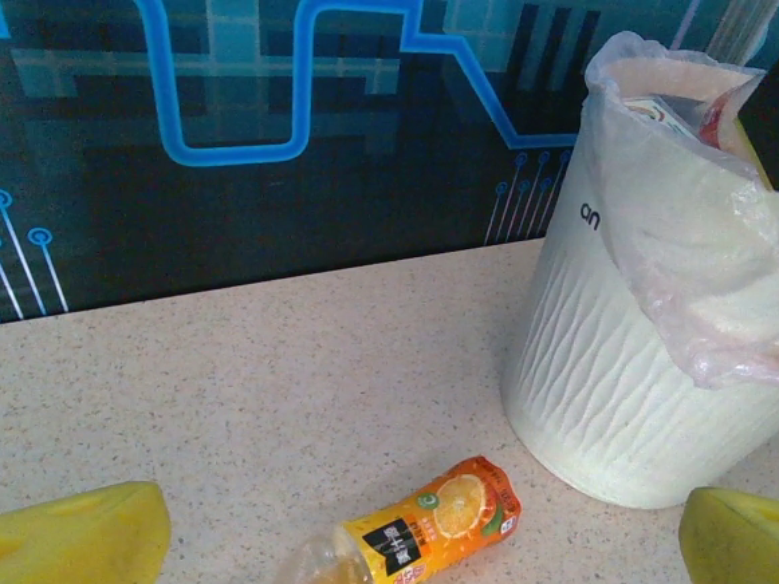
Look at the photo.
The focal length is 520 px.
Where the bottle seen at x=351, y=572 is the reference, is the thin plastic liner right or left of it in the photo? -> right
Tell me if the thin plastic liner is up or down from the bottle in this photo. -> up
